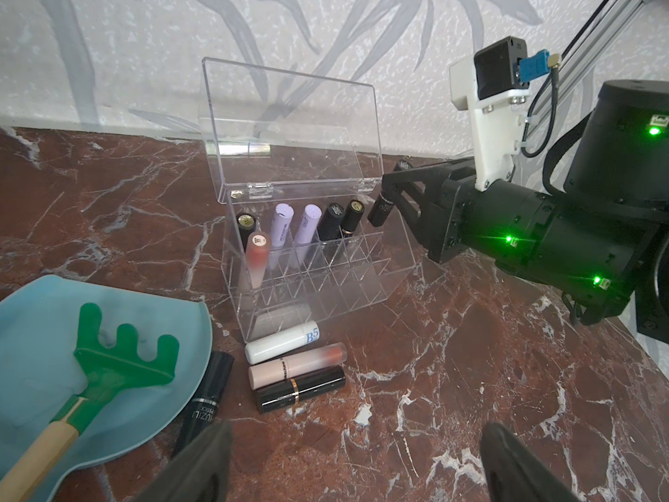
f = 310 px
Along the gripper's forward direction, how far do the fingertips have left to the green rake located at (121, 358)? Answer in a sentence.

The forward offset of the green rake located at (121, 358) from the gripper's fingertips along the approach axis is 115mm.

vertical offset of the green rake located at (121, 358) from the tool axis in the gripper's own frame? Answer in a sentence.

The gripper's vertical error to the green rake located at (121, 358), expressed in its own frame, is 75mm down.

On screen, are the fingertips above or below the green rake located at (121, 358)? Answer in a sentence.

In the camera image, the fingertips are below the green rake located at (121, 358).

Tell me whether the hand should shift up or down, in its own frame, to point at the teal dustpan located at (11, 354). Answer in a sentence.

In the gripper frame, the vertical direction toward the teal dustpan located at (11, 354) is down.

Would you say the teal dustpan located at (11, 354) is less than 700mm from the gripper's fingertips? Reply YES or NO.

YES

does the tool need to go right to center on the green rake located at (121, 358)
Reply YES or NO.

NO

